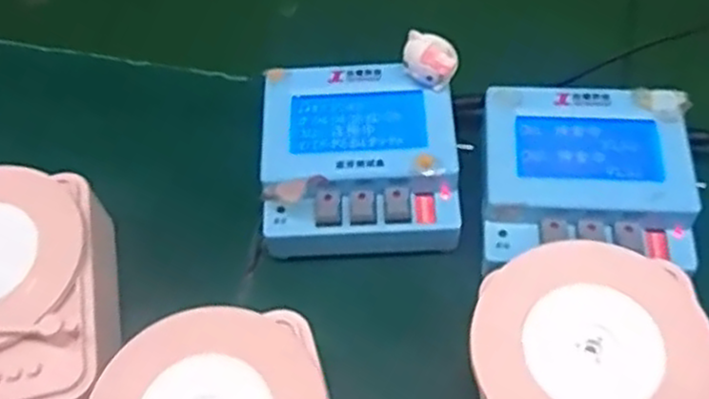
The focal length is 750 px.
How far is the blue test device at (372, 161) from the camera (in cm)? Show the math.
Opposite edges: (260, 161), (459, 161)
Physical span ≈ 10.8 cm
Apparent span = 459 - 260 = 199 px
Distance = focal length · physical span / apparent span = 750 · 10.8 / 199 = 40.7 cm
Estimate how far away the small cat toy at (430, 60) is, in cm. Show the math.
Opposite edges: (403, 46), (455, 72)
Physical span ≈ 3.1 cm
Apparent span = √((455 - 403)² + (72 - 46)²) = 58 px
Distance = focal length · physical span / apparent span = 750 · 3.1 / 58 = 40.1 cm
